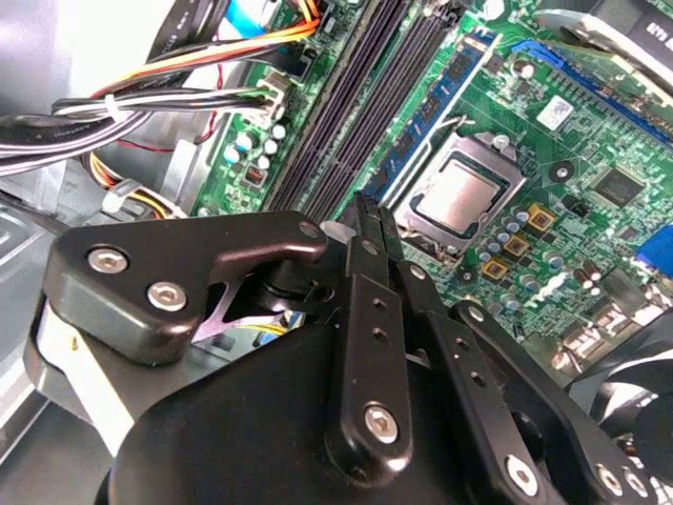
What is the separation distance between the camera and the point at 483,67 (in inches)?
7.28

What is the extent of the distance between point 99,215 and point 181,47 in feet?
0.330

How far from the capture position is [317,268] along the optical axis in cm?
11.6

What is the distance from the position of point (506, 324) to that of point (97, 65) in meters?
0.274

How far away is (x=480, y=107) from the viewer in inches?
7.63

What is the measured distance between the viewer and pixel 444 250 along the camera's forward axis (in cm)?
23.2

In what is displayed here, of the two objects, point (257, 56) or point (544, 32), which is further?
point (544, 32)

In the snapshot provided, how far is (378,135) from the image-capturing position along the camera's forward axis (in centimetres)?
20.2

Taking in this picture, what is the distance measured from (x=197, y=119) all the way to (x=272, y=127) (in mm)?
51

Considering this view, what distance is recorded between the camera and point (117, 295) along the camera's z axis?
0.227 ft

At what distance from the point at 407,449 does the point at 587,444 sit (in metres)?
0.050

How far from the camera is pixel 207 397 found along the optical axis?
64 mm

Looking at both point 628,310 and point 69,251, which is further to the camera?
point 628,310

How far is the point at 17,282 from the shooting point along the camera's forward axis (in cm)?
15.3

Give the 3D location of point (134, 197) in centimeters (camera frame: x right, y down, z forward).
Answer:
(-10.0, -2.6, 20.6)

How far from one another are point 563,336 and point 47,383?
0.270m

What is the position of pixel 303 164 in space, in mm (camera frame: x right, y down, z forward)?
(-16, -42, 209)

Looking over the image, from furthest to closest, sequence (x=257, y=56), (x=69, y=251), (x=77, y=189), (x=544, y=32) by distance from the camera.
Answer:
(x=77, y=189) → (x=544, y=32) → (x=257, y=56) → (x=69, y=251)

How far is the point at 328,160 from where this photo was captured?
0.212 m

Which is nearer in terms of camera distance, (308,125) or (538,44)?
(538,44)

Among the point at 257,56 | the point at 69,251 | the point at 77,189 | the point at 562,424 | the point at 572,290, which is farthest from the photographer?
the point at 572,290

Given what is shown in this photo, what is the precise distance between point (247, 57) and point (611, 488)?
0.158 metres

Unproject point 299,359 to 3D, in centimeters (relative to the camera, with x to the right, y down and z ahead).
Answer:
(-0.7, 2.1, 7.9)
